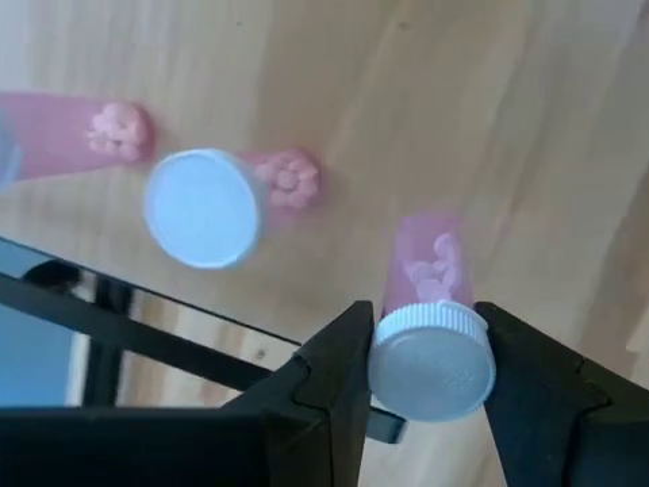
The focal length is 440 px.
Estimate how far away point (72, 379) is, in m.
0.37
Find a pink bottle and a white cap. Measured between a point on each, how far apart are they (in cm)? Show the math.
Pink bottle: pixel (31, 135), depth ≈ 10.9 cm
White cap: pixel (431, 371), depth ≈ 8.6 cm
Difference across the image ≈ 11.1 cm
Depth difference = 10.9 − 8.6 = 2.3 cm
Distance = √(difference across the image² + depth difference²) = √(11.1² + 2.3²) = 11.3 cm
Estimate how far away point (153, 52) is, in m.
0.15
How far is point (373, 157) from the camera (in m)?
0.15
